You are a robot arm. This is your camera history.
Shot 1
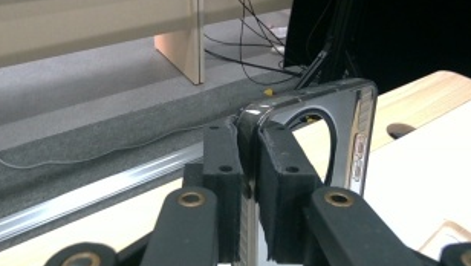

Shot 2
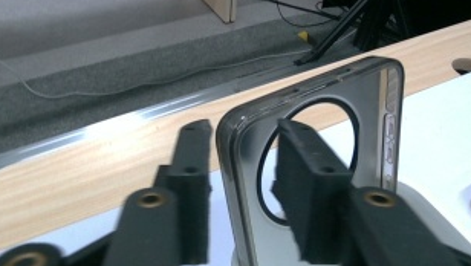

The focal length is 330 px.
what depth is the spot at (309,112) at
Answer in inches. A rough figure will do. 14 inches
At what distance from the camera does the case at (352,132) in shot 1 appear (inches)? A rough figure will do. 6 inches
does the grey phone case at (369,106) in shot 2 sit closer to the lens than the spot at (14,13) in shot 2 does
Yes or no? Yes
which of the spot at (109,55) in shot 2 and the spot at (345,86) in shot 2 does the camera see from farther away The spot at (109,55) in shot 2
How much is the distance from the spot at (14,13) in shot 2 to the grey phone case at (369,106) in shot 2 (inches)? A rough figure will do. 84 inches
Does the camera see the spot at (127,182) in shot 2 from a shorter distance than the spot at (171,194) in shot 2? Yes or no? No
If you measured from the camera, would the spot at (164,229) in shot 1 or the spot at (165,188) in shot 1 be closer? The spot at (164,229) in shot 1
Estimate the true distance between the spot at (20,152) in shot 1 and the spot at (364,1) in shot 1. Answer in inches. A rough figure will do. 61 inches
